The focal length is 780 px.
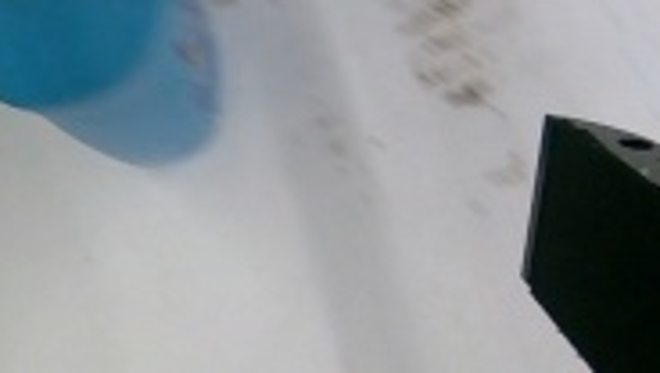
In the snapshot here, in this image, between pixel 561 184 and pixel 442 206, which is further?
pixel 442 206

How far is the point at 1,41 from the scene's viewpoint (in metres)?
0.140

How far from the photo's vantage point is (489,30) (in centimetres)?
31.9

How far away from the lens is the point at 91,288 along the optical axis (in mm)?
302

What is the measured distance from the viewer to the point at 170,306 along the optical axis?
12.00 inches

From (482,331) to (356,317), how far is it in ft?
0.152

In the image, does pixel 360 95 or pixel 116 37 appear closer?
pixel 116 37

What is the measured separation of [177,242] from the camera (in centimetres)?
30.6

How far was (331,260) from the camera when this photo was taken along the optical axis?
1.019 ft

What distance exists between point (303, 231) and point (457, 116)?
74 mm

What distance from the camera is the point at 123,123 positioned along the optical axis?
0.198m

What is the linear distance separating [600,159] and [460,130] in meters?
0.218

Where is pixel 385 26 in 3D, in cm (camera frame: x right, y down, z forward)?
(2.1, -6.4, 31.6)

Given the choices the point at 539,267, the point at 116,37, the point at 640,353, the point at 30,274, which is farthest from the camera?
the point at 30,274

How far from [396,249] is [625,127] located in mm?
98

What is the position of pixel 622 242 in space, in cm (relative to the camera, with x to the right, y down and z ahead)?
(3.2, 0.6, 9.7)

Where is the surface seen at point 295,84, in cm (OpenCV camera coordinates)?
(-1.4, -4.1, 31.2)

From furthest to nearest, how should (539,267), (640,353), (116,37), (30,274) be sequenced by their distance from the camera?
(30,274), (116,37), (539,267), (640,353)

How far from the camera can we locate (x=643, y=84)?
12.72 inches

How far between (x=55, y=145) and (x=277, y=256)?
0.100 meters

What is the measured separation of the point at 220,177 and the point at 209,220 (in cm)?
1.7

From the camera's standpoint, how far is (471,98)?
0.317 m
